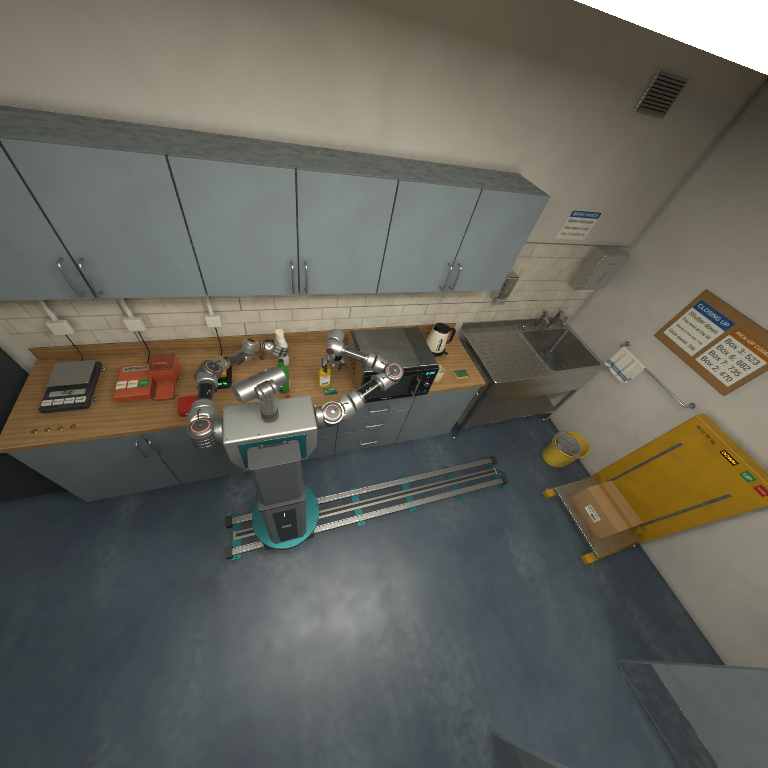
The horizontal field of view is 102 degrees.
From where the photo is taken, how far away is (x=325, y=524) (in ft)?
7.497

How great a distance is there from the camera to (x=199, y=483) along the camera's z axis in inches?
92.05

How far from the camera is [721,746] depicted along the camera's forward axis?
1624mm

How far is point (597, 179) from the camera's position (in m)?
1.938

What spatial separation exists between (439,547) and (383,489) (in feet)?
1.983

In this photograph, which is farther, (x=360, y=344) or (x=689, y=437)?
(x=689, y=437)

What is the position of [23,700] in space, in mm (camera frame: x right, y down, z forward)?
(-1807, 1586, 1550)

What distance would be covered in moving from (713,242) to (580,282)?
753mm

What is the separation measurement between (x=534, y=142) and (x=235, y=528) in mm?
3010

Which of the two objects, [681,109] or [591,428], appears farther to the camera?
[591,428]

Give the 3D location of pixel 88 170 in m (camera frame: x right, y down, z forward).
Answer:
(-0.959, -0.693, 1.004)

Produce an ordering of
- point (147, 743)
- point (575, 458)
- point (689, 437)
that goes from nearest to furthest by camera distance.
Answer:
1. point (147, 743)
2. point (689, 437)
3. point (575, 458)

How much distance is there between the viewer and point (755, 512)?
78.45 inches

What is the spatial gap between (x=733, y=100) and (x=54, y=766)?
195.45 inches

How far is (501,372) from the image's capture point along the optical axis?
2.417 m

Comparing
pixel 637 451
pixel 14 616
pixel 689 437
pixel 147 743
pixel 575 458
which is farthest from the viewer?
pixel 575 458

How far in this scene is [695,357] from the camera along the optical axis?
217.8cm

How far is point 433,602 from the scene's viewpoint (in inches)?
84.13

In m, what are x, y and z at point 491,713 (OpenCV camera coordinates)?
(0.639, 1.959, 1.839)

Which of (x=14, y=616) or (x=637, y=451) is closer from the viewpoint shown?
(x=14, y=616)

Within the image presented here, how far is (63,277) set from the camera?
4.004 feet

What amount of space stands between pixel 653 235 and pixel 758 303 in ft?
2.685

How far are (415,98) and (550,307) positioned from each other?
2.087m
